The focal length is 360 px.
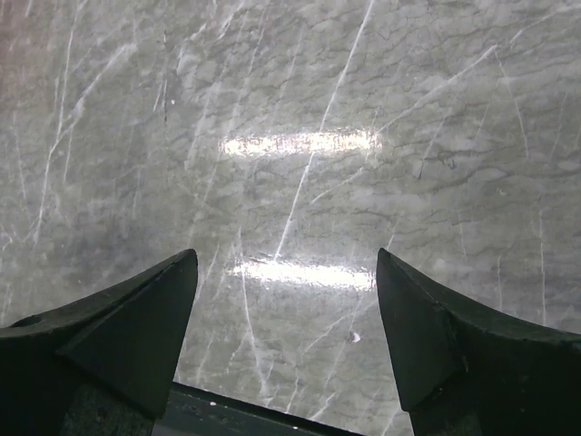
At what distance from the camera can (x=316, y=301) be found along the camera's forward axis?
0.267 metres

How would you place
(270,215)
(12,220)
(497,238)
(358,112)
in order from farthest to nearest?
(12,220), (270,215), (358,112), (497,238)

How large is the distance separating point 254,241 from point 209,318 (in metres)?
0.084

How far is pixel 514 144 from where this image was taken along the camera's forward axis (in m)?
0.209

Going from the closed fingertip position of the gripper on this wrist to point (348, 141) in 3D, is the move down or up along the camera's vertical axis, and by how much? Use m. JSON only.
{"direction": "up", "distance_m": 0.071}

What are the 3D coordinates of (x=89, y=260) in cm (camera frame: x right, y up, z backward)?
(-21.6, -4.6, -36.6)

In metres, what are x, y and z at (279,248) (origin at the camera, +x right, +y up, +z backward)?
(-0.015, -0.025, -0.277)

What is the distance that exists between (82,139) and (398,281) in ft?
1.190

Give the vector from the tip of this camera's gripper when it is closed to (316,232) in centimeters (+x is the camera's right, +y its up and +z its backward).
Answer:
(1.9, 0.6, -11.4)

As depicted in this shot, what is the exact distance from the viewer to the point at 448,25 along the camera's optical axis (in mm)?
219

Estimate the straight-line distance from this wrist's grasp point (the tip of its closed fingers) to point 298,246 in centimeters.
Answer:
12.1

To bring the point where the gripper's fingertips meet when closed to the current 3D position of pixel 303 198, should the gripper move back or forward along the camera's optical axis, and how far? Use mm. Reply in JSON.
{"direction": "forward", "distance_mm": 116}

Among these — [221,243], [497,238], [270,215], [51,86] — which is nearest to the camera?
[497,238]

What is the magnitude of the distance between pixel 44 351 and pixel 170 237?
26.8 cm

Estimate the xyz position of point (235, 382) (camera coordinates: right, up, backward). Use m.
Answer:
(-0.053, -0.142, -0.302)

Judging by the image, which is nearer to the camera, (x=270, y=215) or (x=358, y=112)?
(x=358, y=112)

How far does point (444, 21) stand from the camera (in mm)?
220

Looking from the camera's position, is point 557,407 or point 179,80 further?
point 179,80

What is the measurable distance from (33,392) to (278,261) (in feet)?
0.720

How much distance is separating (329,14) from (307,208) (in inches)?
5.41

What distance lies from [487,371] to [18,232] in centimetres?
50.3

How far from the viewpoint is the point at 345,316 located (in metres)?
0.259

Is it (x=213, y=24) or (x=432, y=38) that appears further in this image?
(x=213, y=24)

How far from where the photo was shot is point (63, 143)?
1.214 feet

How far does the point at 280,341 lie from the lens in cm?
28.1

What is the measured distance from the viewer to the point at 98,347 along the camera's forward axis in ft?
0.254

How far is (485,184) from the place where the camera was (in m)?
0.217
